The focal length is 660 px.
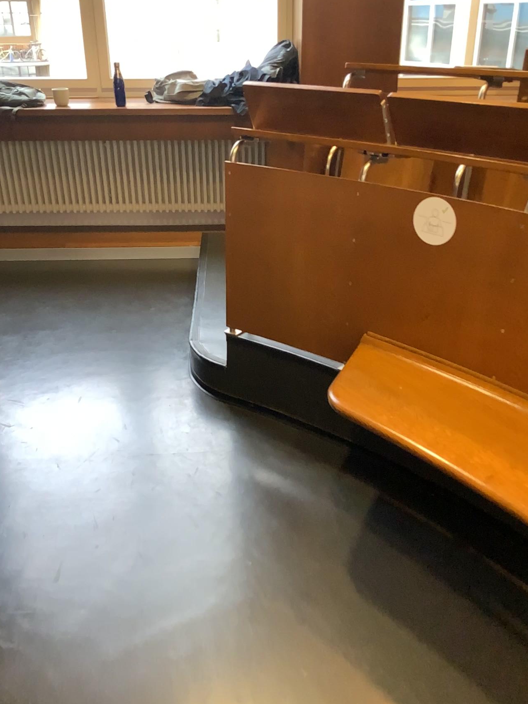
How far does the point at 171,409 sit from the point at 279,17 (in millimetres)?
3092

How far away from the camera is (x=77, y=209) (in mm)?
4585

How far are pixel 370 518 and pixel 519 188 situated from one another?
111cm

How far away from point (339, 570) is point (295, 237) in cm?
109

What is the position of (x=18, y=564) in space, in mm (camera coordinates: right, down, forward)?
(-725, 628, 1974)

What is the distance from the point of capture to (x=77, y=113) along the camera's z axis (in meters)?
4.06

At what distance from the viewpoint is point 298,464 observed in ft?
7.92

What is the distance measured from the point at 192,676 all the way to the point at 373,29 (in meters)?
3.58

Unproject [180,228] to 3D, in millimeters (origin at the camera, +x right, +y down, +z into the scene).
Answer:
(-593, -876, 4660)

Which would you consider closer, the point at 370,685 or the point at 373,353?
the point at 370,685

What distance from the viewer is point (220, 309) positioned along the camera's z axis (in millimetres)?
3186

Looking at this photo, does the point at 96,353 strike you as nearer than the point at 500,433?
No

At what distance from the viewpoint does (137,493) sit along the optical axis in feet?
7.46

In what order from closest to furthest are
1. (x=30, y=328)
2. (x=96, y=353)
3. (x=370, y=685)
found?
1. (x=370, y=685)
2. (x=96, y=353)
3. (x=30, y=328)

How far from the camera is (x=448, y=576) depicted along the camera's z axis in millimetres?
1930

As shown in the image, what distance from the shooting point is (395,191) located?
201 centimetres

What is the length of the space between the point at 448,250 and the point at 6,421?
184 cm

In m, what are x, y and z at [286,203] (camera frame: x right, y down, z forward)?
(0.08, -0.51, 2.25)

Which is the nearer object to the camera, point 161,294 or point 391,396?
point 391,396

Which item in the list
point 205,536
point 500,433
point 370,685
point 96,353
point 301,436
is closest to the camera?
point 370,685

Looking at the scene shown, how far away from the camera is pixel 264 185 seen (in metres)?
2.27

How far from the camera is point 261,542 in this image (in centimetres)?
206

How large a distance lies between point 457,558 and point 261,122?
158 cm
